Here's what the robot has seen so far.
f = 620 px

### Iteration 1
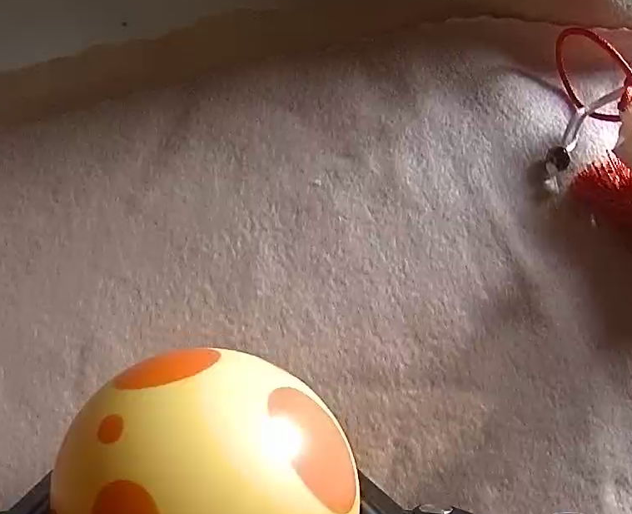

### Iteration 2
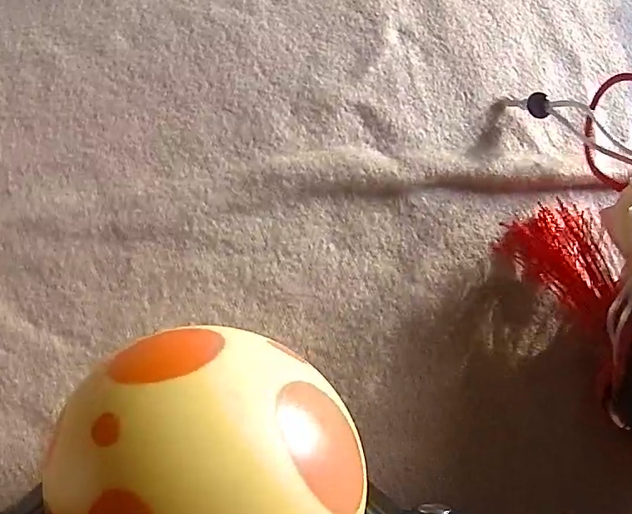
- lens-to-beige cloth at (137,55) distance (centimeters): 19
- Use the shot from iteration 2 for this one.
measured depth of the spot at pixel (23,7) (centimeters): 19
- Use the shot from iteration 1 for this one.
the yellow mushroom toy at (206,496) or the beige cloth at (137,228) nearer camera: yellow mushroom toy
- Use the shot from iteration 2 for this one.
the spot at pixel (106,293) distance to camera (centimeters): 17
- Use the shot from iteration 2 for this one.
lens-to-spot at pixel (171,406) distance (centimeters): 9
